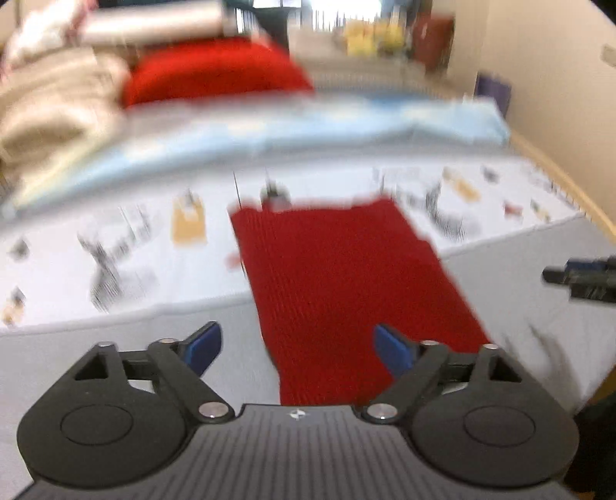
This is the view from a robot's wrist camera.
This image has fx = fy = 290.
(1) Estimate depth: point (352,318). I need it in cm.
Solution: 27.0 centimeters
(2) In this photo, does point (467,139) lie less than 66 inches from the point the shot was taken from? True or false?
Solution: true
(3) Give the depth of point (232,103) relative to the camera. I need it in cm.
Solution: 72.1 centimeters
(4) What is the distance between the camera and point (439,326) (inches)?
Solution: 10.5 inches
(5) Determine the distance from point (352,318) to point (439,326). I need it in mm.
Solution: 94 millimeters
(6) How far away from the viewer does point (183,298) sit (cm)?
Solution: 36.8 centimeters
